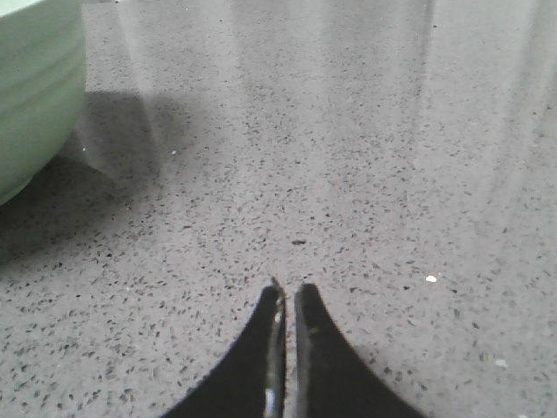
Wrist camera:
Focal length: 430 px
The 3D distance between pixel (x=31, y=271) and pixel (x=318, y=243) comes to 12 cm.
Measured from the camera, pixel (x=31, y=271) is 19 cm away.
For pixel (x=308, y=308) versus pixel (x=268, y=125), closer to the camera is pixel (x=308, y=308).
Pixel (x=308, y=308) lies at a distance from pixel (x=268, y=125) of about 20 cm.
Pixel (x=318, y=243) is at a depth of 19 cm.
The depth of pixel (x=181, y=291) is 17 cm.
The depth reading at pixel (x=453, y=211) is 20 cm.
